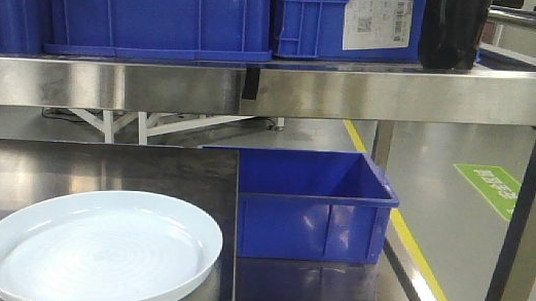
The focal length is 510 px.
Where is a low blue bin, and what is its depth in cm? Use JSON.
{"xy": [175, 22], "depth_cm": 75.5}
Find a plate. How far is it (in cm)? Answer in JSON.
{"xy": [93, 257], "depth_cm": 40.0}
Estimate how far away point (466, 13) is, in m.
0.646
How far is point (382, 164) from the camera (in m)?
1.308
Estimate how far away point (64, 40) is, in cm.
76.8
